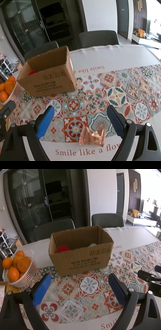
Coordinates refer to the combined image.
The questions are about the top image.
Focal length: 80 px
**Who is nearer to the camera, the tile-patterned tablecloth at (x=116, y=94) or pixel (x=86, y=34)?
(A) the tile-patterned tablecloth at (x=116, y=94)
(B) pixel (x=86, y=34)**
A

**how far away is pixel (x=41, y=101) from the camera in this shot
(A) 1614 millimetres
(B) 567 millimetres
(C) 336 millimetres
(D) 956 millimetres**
C

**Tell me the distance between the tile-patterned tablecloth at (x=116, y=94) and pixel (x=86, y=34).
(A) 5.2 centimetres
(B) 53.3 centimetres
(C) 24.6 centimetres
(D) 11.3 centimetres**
B

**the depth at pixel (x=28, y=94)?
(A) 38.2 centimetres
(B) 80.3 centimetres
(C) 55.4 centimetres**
A

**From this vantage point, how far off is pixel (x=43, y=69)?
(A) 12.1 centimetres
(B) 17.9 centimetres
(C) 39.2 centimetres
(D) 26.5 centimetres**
C

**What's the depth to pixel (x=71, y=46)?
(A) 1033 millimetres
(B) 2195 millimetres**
B

